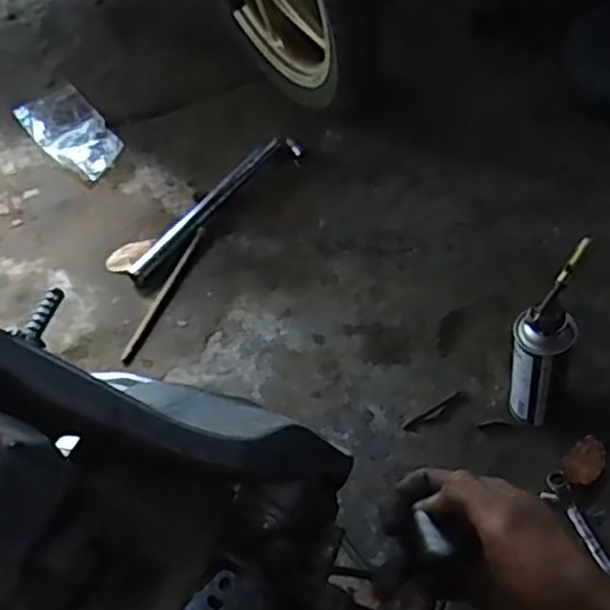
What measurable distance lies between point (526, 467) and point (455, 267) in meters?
0.327

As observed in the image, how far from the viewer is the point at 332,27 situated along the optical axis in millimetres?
1007

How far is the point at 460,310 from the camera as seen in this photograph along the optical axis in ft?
3.153

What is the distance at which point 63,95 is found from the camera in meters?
1.396

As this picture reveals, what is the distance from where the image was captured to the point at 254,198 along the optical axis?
117.1 cm

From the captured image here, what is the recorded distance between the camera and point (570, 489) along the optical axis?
75.4cm

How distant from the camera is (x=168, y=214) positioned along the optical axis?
117.9cm

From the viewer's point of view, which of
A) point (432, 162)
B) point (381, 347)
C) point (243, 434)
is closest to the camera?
point (243, 434)

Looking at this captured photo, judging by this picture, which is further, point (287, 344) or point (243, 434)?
point (287, 344)

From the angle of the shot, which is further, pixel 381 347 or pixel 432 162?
pixel 432 162

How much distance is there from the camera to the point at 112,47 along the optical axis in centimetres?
150.7

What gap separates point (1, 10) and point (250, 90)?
0.654 meters

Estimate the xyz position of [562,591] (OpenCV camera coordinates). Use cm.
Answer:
(12.8, 14.2, 31.4)

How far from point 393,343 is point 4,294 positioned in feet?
1.883

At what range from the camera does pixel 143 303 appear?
1.081 m

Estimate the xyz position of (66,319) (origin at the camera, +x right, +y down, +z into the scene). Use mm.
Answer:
(-327, 33, 1079)

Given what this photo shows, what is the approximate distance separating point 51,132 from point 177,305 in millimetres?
478

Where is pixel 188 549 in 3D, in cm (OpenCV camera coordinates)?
(-5.7, 12.6, 35.4)

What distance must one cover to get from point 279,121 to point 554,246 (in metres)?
0.515

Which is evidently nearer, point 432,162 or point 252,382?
point 252,382

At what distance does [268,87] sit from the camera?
1.273 metres

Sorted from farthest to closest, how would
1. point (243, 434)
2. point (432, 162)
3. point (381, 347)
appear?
point (432, 162), point (381, 347), point (243, 434)

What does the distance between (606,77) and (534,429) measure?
742mm
